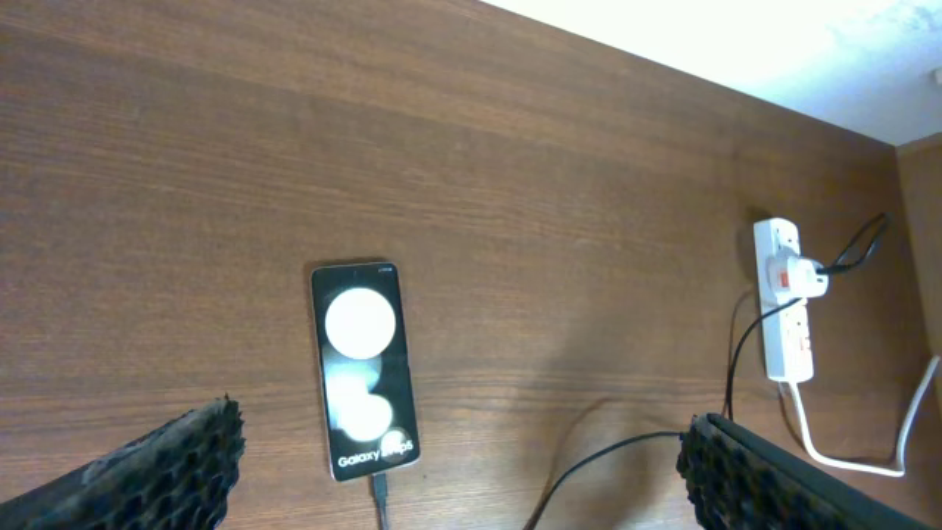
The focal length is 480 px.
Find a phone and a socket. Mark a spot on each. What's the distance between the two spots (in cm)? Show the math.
Phone: pixel (371, 421), depth ≈ 38.0 cm
Socket: pixel (786, 331), depth ≈ 59.0 cm
Gap across the image ≈ 47.4 cm
Depth gap = 59.0 - 38.0 = 21.0 cm
Total distance = √(gap across the image² + depth gap²) = √(47.4² + 21.0²) = 51.8 cm
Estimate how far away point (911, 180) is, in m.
0.837
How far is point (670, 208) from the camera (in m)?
0.575
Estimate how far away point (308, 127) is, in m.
0.404
